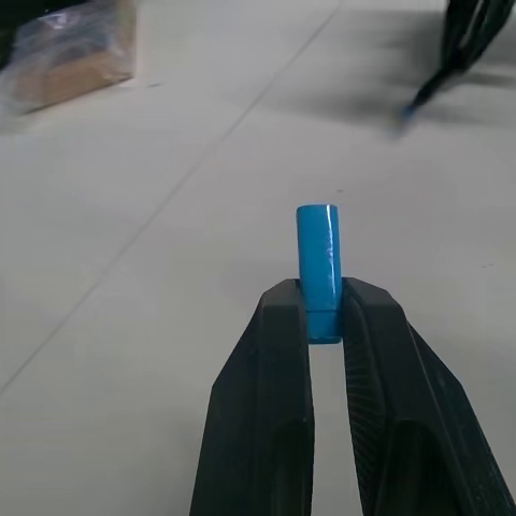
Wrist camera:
What's the overall length of the cap, in centimeters? Tell me briefly.
3.2 cm end to end.
How far off is the cap from whoever took this picture, in centimeters? Tell me briefly.
Around 9.7 cm.
